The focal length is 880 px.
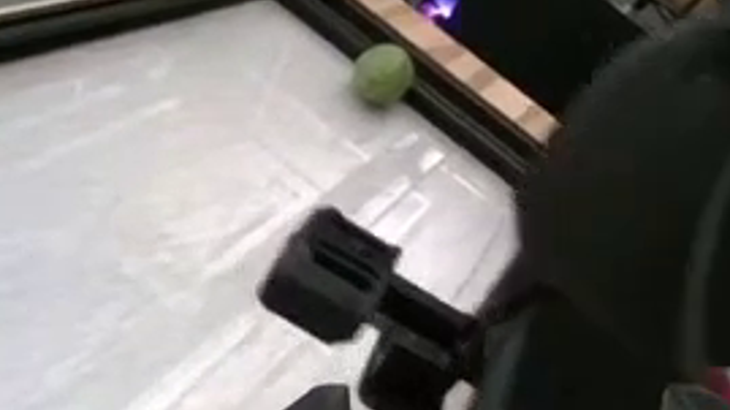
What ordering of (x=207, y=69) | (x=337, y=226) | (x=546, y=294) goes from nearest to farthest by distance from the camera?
(x=546, y=294)
(x=337, y=226)
(x=207, y=69)

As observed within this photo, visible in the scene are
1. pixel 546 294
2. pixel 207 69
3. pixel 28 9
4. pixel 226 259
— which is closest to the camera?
pixel 546 294

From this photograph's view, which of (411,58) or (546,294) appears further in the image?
(411,58)

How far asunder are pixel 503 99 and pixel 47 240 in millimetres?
510

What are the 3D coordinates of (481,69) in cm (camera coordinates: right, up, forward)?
(11.8, 13.4, 88.7)

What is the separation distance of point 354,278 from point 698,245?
0.117m

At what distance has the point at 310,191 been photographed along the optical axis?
1.983ft

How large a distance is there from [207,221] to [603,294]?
374 mm

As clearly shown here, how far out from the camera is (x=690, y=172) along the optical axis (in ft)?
0.576

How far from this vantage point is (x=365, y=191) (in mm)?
636

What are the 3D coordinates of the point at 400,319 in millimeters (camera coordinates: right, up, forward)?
(11, -35, 267)

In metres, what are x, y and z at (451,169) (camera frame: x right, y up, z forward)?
(0.072, 0.028, 0.723)

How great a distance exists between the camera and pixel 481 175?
739mm

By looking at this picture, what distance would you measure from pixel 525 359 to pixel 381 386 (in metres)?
0.072

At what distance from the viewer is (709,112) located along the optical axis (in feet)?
0.569

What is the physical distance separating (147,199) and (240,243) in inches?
2.28

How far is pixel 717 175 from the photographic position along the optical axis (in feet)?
0.568

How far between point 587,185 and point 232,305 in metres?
0.333

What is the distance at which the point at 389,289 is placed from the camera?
266mm

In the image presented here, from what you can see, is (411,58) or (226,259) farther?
(411,58)

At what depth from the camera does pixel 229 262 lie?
51.2 centimetres

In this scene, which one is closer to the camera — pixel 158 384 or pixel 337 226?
pixel 337 226

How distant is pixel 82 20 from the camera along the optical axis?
0.609 meters
